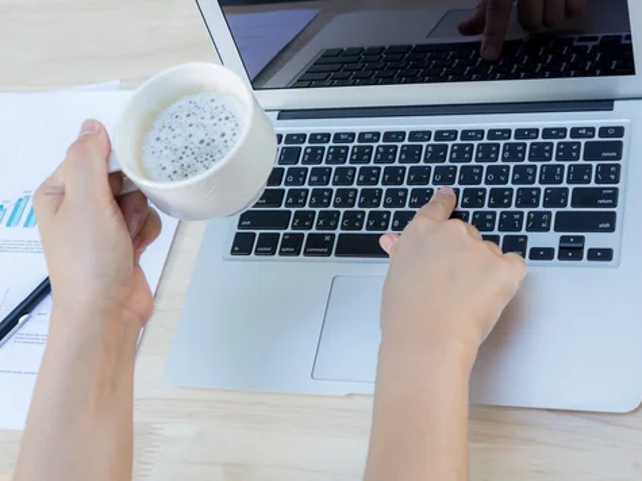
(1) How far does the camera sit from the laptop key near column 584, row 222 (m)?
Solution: Somewhere near 0.936 metres.
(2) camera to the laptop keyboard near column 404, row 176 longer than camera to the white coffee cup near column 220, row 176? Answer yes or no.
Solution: yes
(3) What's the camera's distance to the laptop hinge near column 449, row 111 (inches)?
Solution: About 40.5 inches.
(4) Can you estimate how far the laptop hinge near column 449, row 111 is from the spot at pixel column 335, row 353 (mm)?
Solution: Straight line: 205 millimetres.
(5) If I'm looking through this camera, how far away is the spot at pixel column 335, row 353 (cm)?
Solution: About 94.2 centimetres.
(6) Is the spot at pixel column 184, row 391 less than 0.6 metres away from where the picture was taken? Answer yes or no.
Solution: no
